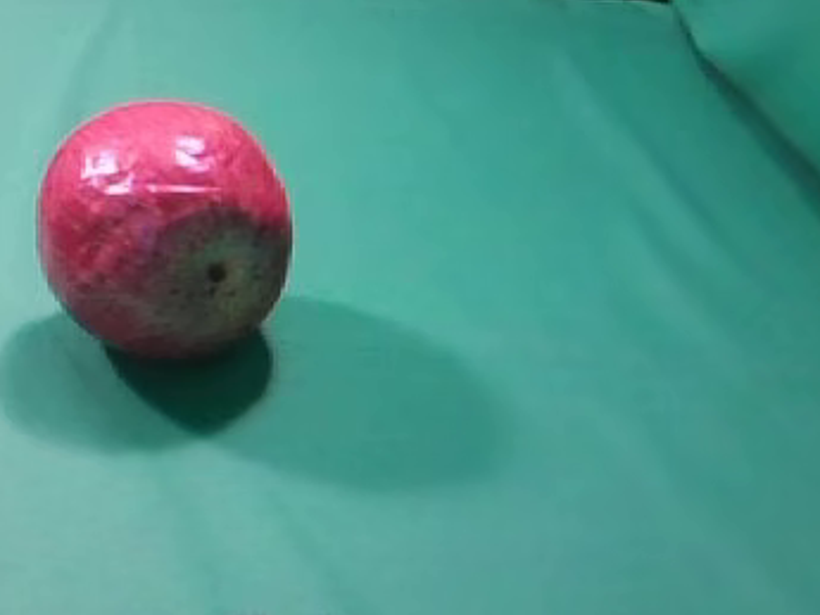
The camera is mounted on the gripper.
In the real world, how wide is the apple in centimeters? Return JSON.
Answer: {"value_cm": 7.1}
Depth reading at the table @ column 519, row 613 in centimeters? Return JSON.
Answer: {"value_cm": 29.0}
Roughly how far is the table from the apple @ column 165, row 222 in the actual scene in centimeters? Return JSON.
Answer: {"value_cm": 13.6}
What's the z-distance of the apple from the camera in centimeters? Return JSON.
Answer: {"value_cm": 31.1}
